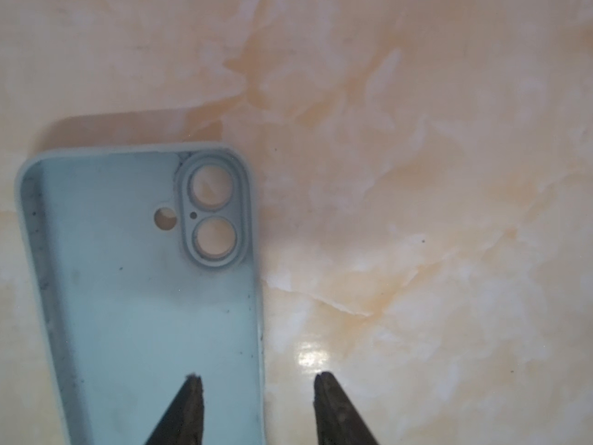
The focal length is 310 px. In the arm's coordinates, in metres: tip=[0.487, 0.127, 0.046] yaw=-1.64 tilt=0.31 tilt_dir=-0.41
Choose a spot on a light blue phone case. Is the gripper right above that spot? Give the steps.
Light blue phone case: at (145, 309)
Where the gripper would land: (246, 334)
Offset right in the picture ≈ -0.038 m
Offset up in the picture ≈ 0.012 m
Picture right, in the arm's axes = (cos(yaw), sin(yaw)) = (cos(-1.64), sin(-1.64)) = (-0.069, -0.998)
Picture up, in the arm's axes = (-sin(yaw), cos(yaw)) = (0.998, -0.069)
Move = offset right × picture right + offset up × picture up = -0.038 × (-0.069, -0.998) + 0.012 × (0.998, -0.069) = (0.015, 0.037) m
Target = tip + move = (0.487, 0.127) + (0.015, 0.037) = (0.502, 0.164) m
Length of the move = √(0.015² + 0.037²) = 0.040 m
Lined up (within 0.02 m)? 0.040 ≥ 0.02, so no
